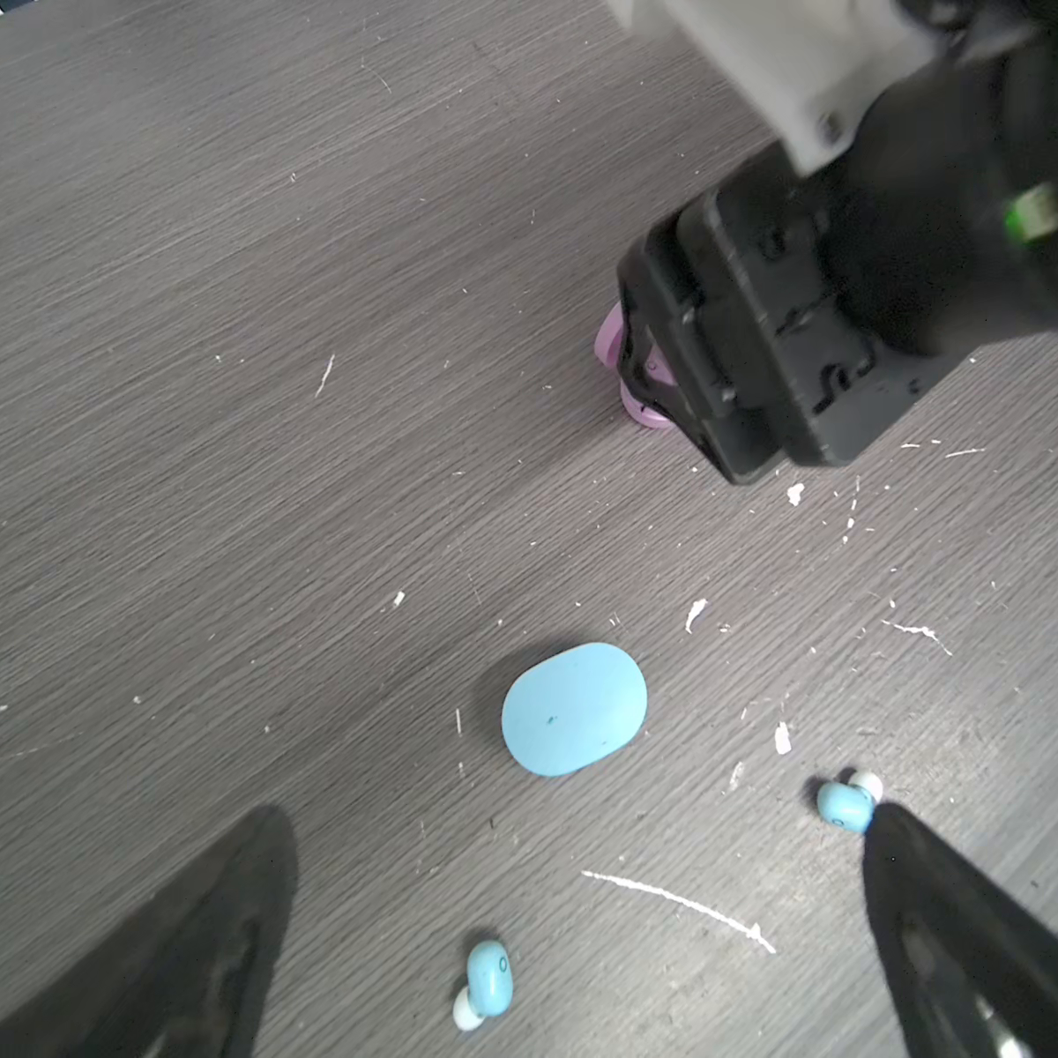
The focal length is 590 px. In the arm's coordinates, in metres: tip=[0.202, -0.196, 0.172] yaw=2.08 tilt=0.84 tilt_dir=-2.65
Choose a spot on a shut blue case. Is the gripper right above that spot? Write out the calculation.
Shut blue case: at (573, 708)
Spot straight below the gripper: (560, 787)
Offset right in the picture ≈ 0.004 m
Offset up in the picture ≈ 0.028 m
Picture right, in the arm's axes = (cos(yaw), sin(yaw)) = (cos(2.08), sin(2.08)) = (-0.487, 0.873)
Picture up, in the arm's axes = (-sin(yaw), cos(yaw)) = (-0.873, -0.487)
Move = offset right * picture right + offset up * picture up = 0.004 * (-0.487, 0.873) + 0.028 * (-0.873, -0.487) = (-0.026, -0.010) m
Target = tip + move = (0.202, -0.196) + (-0.026, -0.010) = (0.176, -0.206) m
Distance to move = sqrt((-0.026)^2 + (-0.010)^2) = 0.028 m
Lined up (within 0.02 m)? 0.028 >= 0.02, so no
